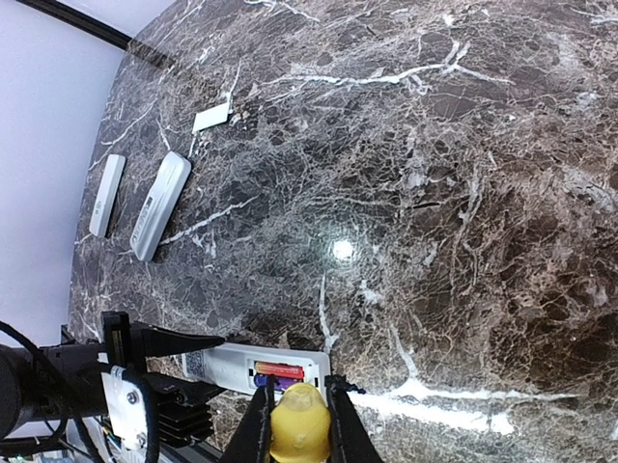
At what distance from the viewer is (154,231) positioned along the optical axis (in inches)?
13.89

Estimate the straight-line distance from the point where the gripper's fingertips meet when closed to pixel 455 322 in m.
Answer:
0.121

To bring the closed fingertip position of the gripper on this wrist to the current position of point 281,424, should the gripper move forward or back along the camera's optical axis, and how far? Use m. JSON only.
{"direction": "back", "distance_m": 0.023}

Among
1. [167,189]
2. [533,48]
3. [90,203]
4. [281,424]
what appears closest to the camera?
[281,424]

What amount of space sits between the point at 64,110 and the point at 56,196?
199 mm

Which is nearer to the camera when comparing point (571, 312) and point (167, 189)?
point (571, 312)

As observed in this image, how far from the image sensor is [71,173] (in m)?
0.601

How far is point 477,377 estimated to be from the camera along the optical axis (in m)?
0.160

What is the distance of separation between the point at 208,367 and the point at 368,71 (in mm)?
276

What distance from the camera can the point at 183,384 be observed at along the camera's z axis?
15.5 cm

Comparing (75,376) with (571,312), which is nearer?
(571,312)

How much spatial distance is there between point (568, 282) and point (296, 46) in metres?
0.301

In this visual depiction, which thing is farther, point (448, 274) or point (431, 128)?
point (431, 128)

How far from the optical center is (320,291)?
0.232m

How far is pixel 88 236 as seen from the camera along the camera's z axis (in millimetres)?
537

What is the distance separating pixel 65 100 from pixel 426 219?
785mm

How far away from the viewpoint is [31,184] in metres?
0.534

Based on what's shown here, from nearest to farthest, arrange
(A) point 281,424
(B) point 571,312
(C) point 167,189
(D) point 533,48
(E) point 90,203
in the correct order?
(A) point 281,424
(B) point 571,312
(D) point 533,48
(C) point 167,189
(E) point 90,203

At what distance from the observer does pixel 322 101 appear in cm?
26.1

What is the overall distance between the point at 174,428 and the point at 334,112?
242 mm

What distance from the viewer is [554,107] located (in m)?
0.153

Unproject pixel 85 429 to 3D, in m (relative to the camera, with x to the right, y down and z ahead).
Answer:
(-0.140, 0.129, 0.157)

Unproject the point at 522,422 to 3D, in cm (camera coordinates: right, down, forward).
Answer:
(12.7, 10.8, 13.7)

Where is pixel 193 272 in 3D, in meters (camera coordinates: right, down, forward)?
(-0.107, 0.040, 0.319)

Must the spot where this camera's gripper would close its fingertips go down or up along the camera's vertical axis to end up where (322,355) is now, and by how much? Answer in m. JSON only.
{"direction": "down", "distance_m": 0.031}

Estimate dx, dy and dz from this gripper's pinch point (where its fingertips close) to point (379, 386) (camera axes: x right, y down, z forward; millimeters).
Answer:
(50, 47, 100)

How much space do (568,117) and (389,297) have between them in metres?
0.164
